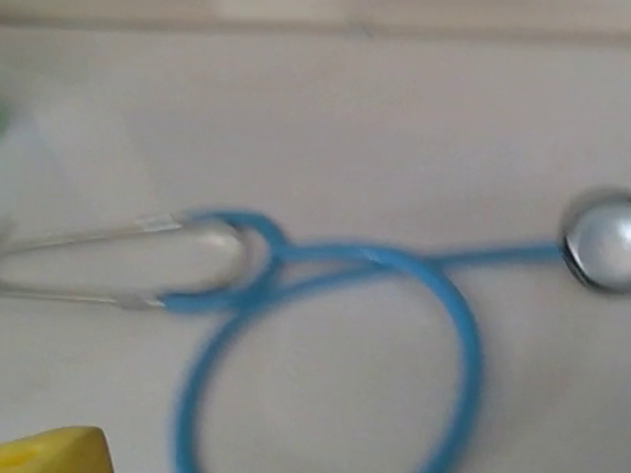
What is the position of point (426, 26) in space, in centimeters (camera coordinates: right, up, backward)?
(8.6, 16.1, -47.8)

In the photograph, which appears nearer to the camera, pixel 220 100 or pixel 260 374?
pixel 260 374

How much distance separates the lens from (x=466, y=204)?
326mm

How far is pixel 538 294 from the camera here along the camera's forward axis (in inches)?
11.01

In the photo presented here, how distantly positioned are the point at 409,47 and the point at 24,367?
312mm

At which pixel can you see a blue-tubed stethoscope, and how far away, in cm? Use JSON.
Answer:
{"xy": [471, 380], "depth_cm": 24.5}

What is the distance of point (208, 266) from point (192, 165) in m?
0.087

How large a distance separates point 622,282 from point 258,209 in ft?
0.625

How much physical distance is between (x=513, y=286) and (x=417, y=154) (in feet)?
0.355

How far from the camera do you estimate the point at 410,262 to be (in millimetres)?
292

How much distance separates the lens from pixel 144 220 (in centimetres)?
36.3

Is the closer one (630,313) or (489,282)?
(630,313)

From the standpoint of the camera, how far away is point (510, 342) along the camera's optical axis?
26.6 centimetres

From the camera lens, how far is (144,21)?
1.854 feet

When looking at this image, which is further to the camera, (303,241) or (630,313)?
(303,241)

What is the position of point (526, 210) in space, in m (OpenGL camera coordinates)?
(0.108, 0.013, -0.316)

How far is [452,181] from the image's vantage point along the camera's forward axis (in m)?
0.340

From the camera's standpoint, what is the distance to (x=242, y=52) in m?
0.475
